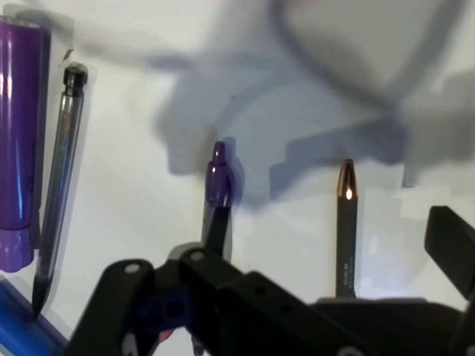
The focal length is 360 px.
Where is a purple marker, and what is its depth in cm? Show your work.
Position in the image: (16, 128)
Edges: (18, 19), (22, 268)
Size in pixels = sqrt((22 - 18)^2 + (268 - 19)^2) = 249 px
Real size ≈ 12.0 cm
Depth = focal length * real size / size in pixels = 360 * 12.0 / 249 = 17.3 cm
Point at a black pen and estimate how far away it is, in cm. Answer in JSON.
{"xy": [347, 232], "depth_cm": 20.8}
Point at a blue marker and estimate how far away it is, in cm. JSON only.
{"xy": [12, 316], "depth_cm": 20.3}
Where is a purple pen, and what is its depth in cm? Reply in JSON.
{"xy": [217, 182], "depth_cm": 18.6}
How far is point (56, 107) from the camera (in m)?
0.170
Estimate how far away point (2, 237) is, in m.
0.177
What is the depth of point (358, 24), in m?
0.169
